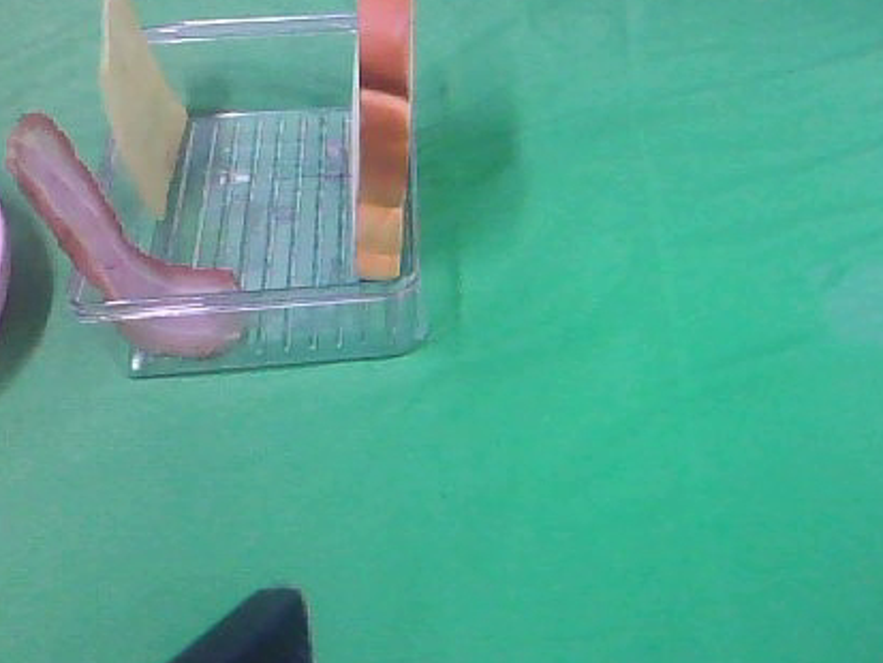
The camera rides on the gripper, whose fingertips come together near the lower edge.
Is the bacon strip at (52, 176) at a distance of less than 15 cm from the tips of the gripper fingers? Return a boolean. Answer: False
